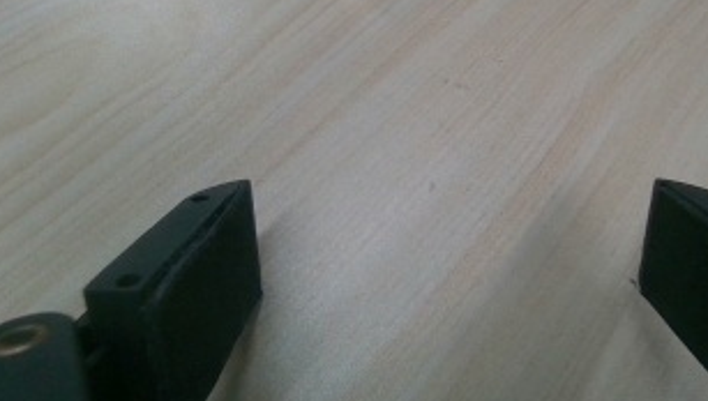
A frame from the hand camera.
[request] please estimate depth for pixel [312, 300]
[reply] 104 millimetres
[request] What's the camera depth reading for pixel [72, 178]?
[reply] 116 millimetres
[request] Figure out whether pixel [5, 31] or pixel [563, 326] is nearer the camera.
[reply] pixel [563, 326]
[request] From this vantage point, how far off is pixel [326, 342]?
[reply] 101 millimetres
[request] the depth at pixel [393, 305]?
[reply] 104 millimetres
